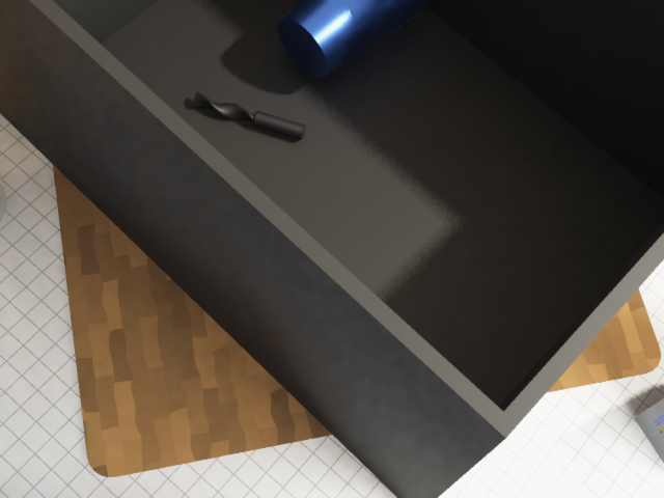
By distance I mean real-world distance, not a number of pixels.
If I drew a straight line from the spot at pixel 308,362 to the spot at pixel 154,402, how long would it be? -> 128 mm.
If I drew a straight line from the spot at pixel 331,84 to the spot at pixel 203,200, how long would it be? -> 264 mm.
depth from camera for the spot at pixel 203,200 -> 479 mm.
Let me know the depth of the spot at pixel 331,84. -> 717 mm.
